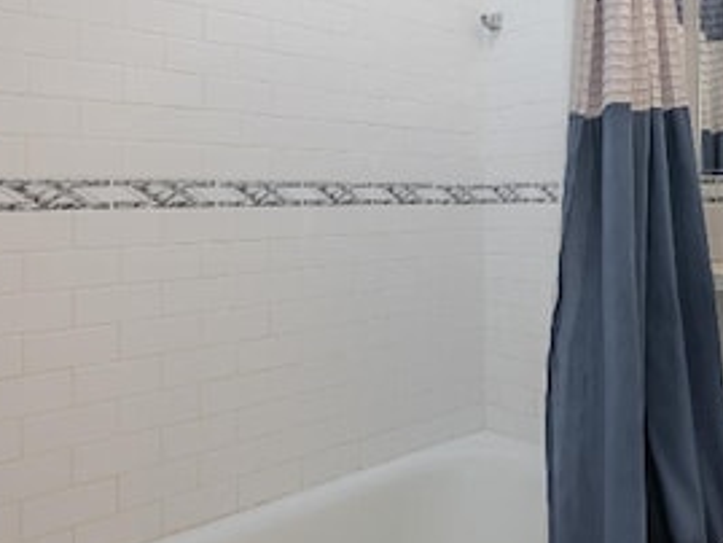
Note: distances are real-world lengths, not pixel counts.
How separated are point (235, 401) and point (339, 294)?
1.19 ft

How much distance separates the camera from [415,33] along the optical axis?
2.09 meters

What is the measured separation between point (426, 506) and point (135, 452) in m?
0.79

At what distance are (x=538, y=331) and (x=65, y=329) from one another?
1196mm

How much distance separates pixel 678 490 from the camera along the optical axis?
4.24ft

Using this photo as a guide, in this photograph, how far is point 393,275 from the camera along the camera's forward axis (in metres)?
2.11

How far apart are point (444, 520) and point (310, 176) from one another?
105 cm

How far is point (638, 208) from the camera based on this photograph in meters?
1.27

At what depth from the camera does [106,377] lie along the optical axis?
1747 mm

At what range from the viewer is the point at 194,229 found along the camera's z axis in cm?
182

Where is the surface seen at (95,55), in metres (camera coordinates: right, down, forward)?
(-0.53, -0.47, 1.67)

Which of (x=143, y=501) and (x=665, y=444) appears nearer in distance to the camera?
(x=665, y=444)

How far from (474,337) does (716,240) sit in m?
0.91

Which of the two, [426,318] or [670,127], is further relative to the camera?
[426,318]

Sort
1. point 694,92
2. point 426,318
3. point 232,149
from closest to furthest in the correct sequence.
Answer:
point 694,92 → point 232,149 → point 426,318

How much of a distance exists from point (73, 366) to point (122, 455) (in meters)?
0.22

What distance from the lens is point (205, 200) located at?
1.82m

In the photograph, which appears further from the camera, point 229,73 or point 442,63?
point 442,63

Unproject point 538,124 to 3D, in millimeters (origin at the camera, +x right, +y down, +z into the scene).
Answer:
(538, -445, 2053)

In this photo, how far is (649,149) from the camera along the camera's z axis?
129 centimetres

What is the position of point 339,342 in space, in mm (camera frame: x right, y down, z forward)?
(-32, 184, 2038)

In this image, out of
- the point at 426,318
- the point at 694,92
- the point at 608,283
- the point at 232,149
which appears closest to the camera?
the point at 608,283

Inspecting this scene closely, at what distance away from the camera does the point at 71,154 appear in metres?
1.67
